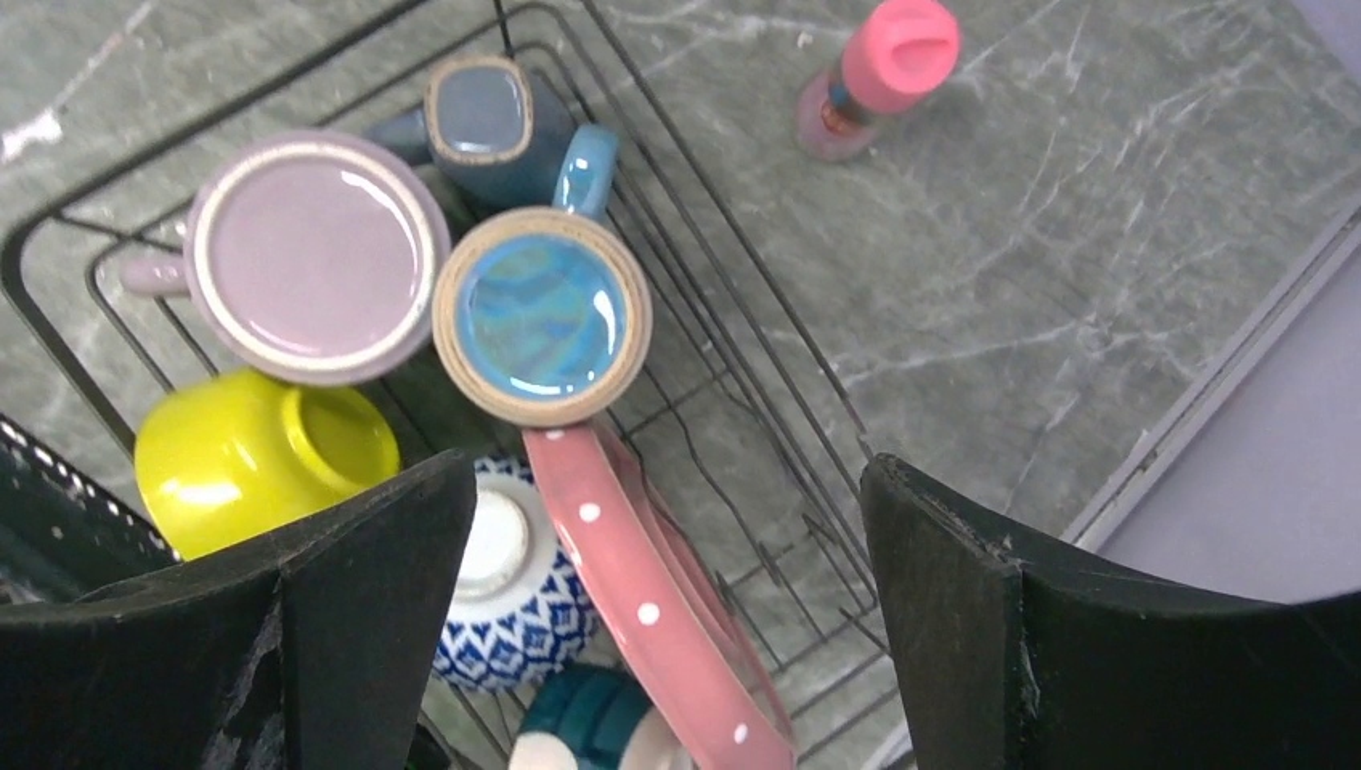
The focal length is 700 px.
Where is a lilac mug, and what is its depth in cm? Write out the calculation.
Location: (318, 244)
Endpoints: (242, 358), (372, 144)
Size in pixels = √((372 - 242)² + (358 - 144)²) = 250 px
Physical size ≈ 10.1 cm
Distance = focal length · physical size / size in pixels = 700 · 10.1 / 250 = 28.3 cm
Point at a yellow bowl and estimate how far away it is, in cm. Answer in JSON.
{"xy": [262, 448], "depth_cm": 27.1}
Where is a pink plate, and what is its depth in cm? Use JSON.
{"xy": [682, 640], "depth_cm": 22.9}
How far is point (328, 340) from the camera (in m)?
0.282
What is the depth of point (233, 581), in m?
0.078
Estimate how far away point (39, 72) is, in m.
0.354
